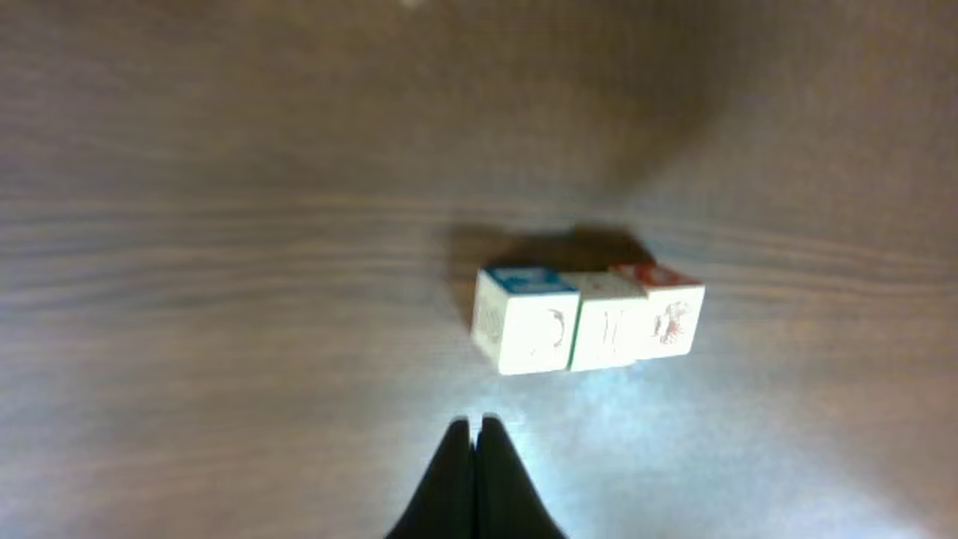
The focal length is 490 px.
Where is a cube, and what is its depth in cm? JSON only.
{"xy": [527, 301], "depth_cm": 17.3}
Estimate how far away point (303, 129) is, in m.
0.16
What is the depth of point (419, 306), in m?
0.19
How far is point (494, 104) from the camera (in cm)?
17.7
